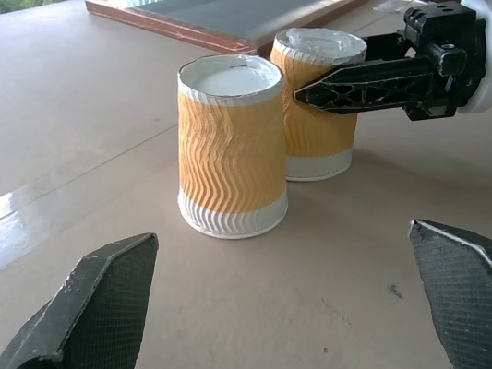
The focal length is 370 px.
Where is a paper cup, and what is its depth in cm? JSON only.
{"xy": [231, 117], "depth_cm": 18.1}
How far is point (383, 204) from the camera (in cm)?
23.9
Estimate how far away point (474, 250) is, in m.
0.074
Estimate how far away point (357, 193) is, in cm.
24.7
